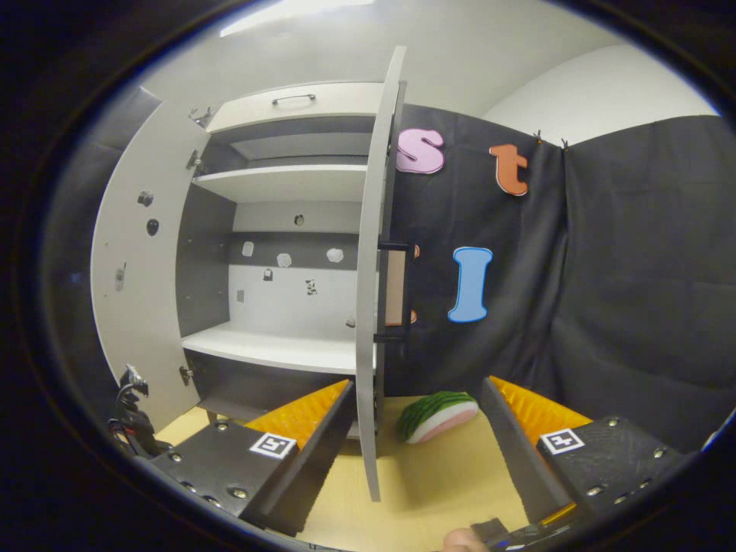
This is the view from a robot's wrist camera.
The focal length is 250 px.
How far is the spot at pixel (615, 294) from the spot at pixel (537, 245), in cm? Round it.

approximately 35cm

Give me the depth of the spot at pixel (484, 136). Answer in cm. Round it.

approximately 73cm

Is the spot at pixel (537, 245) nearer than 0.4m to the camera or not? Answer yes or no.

no

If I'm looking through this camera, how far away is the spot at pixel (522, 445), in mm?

approximately 60mm

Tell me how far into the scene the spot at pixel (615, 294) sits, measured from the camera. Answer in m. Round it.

approximately 0.48m

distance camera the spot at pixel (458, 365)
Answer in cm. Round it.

approximately 78cm

